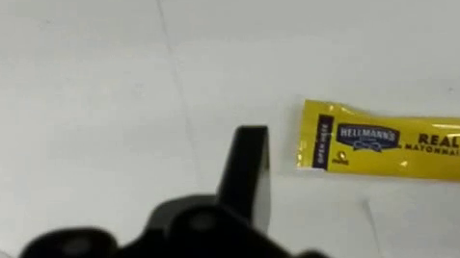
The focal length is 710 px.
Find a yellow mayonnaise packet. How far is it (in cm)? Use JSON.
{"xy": [433, 149], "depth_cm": 28.8}
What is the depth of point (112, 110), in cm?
28.5
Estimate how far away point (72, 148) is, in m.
0.29
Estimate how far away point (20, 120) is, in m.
0.28
